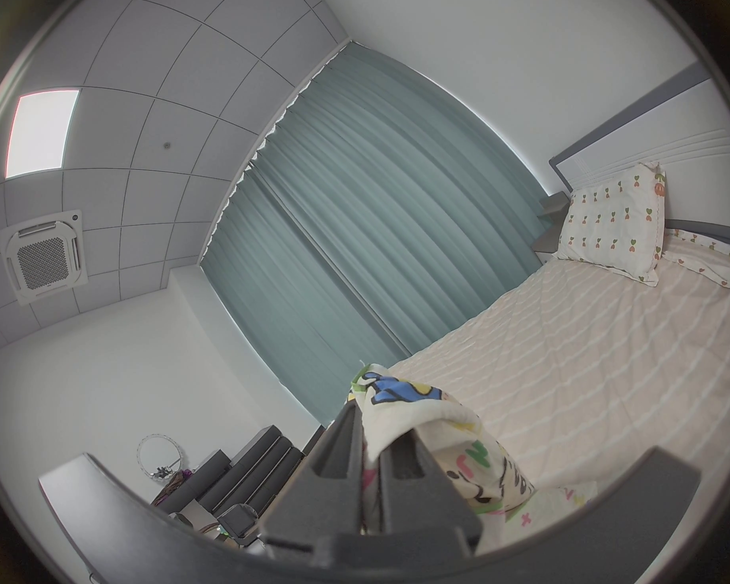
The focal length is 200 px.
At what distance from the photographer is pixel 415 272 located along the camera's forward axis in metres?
1.59

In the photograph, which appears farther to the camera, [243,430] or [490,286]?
[243,430]

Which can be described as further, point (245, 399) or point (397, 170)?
point (245, 399)

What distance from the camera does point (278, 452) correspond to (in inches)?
71.40

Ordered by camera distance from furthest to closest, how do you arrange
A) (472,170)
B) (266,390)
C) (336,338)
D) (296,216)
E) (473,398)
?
(266,390)
(336,338)
(296,216)
(472,170)
(473,398)

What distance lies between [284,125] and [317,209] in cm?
100.5

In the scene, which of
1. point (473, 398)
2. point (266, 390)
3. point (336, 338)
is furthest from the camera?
point (266, 390)

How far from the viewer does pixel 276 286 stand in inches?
82.15

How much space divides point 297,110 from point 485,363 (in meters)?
2.49

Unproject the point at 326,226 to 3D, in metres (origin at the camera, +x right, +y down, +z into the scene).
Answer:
(-0.332, -0.573, 1.728)

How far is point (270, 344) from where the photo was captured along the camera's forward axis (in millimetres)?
2322

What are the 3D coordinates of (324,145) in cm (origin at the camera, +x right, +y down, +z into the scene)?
(-35.0, -128.4, 154.7)

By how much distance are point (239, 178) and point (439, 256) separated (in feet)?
7.42

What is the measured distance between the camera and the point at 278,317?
85.98 inches

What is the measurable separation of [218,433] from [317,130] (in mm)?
3290

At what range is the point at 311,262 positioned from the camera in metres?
1.87

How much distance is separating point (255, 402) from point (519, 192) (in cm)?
323.3

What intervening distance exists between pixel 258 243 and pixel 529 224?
2495 millimetres

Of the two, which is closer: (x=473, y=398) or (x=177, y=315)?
(x=473, y=398)

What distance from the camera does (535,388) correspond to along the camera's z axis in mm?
470

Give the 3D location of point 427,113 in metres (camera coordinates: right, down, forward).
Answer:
(0.478, -1.366, 1.227)

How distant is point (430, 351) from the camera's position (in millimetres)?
1293

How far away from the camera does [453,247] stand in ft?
4.77
